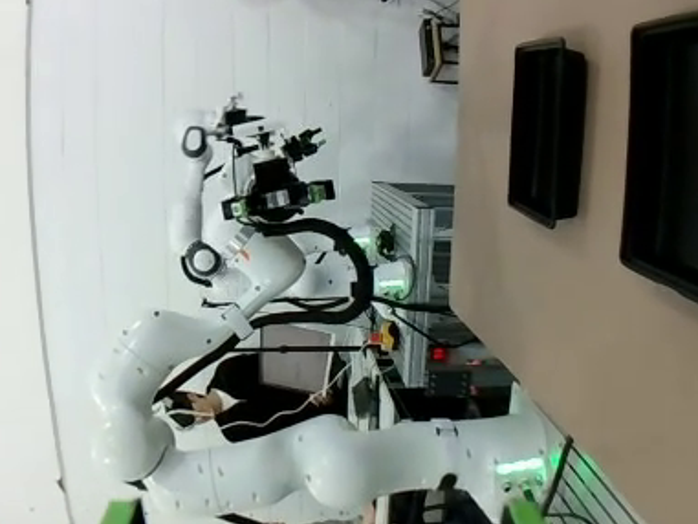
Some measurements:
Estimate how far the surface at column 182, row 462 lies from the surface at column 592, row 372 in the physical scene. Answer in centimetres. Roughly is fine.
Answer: The 3D distance between the surface at column 592, row 372 and the surface at column 182, row 462 comes to 64 cm.
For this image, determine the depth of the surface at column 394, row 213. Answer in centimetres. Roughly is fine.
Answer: In camera coordinates, the surface at column 394, row 213 has a depth of 244 cm.
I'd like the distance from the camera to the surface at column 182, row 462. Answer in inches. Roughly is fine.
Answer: The distance between the lens and the surface at column 182, row 462 is 37 in.
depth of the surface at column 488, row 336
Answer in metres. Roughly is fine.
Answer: The depth of the surface at column 488, row 336 is 0.91 m.
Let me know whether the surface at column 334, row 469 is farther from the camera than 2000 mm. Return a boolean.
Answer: False
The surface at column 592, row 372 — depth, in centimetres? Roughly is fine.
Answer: From the lens, the surface at column 592, row 372 is about 60 cm away.
